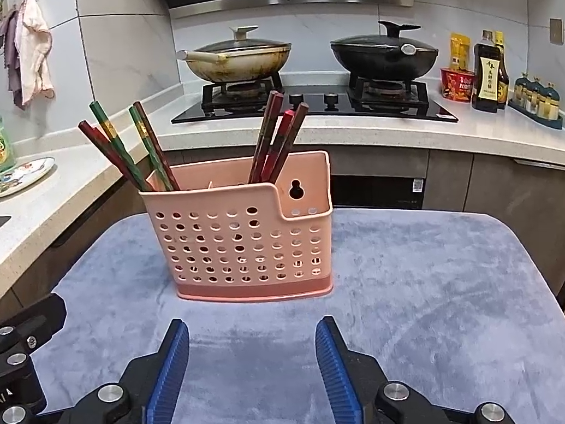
If I want a cropped picture showing the stove near x=363, y=97 without the green chopstick near x=112, y=134, should I cut from the left or right side?
A) right
B) left

B

If this photo were mirrored left-to-right, would the green chopstick near x=112, y=134 appear on the right or left of the brown chopstick near x=272, y=107?
A) left
B) right

B

Assuming the brown chopstick near x=272, y=107 and the stove near x=363, y=97 were identical in real size, which would cover more pixels, the stove near x=363, y=97 or the brown chopstick near x=272, y=107?
A) the stove
B) the brown chopstick

B

Would shifting the brown chopstick near x=272, y=107 a little to the right in the picture bring it closer to the stove near x=363, y=97 there?
A) yes
B) no

A

